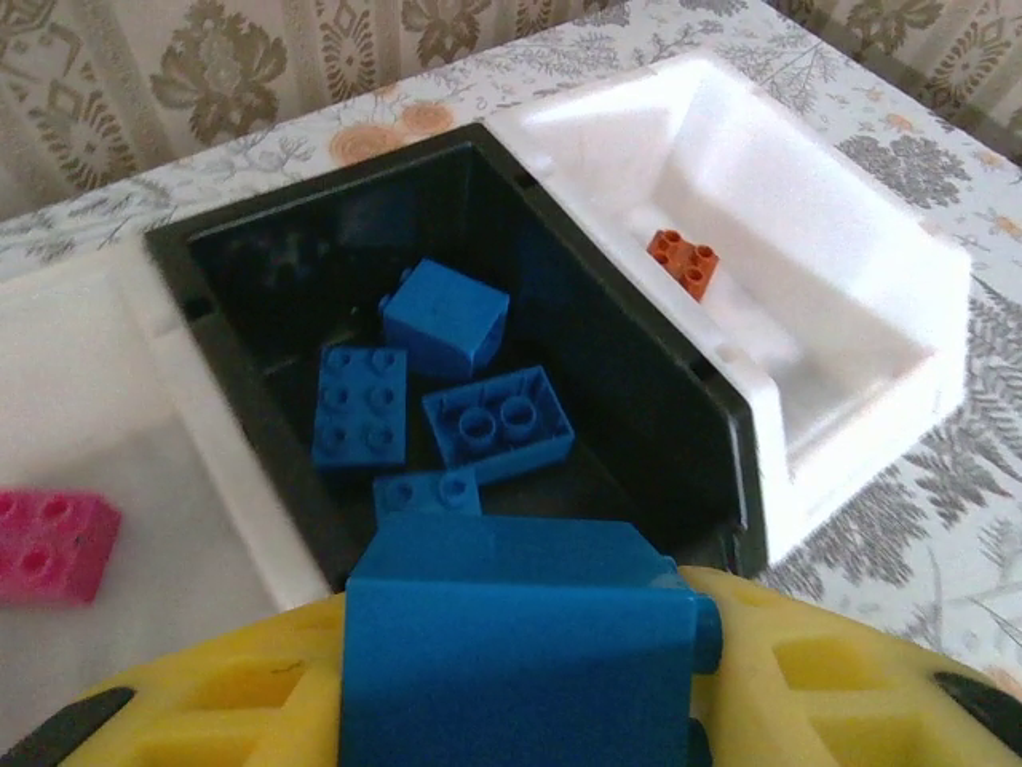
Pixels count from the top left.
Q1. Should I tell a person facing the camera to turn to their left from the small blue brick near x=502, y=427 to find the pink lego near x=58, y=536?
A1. No.

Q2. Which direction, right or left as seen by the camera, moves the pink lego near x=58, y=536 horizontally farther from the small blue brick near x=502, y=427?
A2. Left.

